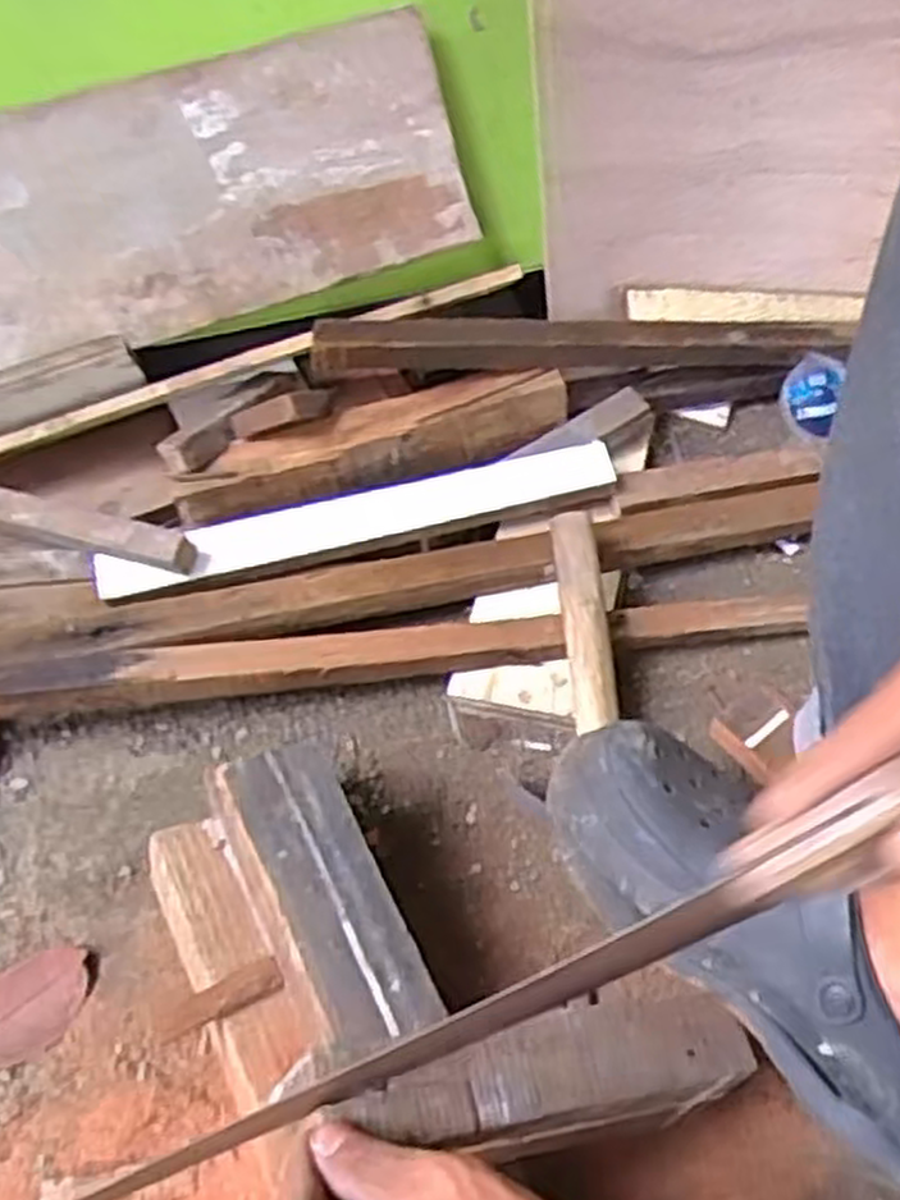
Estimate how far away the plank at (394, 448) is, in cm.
75.1
